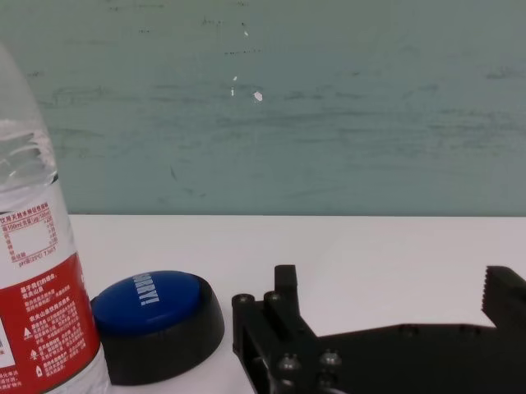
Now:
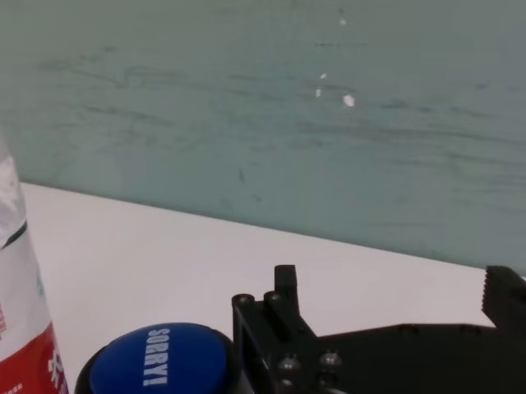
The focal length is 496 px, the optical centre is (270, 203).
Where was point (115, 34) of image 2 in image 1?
[41, 60]
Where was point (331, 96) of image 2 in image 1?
[243, 94]
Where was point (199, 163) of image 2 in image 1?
[133, 167]
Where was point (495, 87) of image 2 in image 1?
[365, 74]
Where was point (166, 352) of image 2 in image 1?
[153, 284]
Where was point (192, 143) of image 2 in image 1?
[125, 149]
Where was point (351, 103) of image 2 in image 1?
[260, 98]
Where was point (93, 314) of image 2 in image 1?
hidden
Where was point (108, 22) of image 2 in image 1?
[34, 50]
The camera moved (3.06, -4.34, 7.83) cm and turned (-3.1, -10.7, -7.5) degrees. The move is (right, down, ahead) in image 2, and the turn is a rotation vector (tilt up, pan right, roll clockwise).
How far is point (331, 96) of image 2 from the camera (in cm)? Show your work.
Same point in image 1: (243, 94)
Lens distortion: small
Corrected for the turn = (243, 94) rotated by (3.1, 10.7, 7.5) degrees = (353, 68)
Parallax in y = 68 - 96 = -28 px
Pixels from centre = 68 - 203 = -135 px
Depth = (focal length * move down - pixels from centre * move ahead) / parallax = (496 * (-4.34) - (-135) * 7.83) / (-28) = (-2152.64 - (-1057.05)) / (-28) = -1095.59 / (-28) = 39.1 cm
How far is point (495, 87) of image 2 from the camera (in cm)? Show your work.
Same point in image 1: (365, 74)
Lens distortion: small
Corrected for the turn = (365, 74) rotated by (3.1, 10.7, 7.5) degrees = (488, 57)
Parallax in y = 57 - 87 = -30 px
Pixels from centre = 57 - 203 = -146 px
Depth = (focal length * move down - pixels from centre * move ahead) / parallax = (496 * (-4.34) - (-146) * 7.83) / (-30) = (-2152.64 - (-1143.18)) / (-30) = -1009.46 / (-30) = 33.6 cm
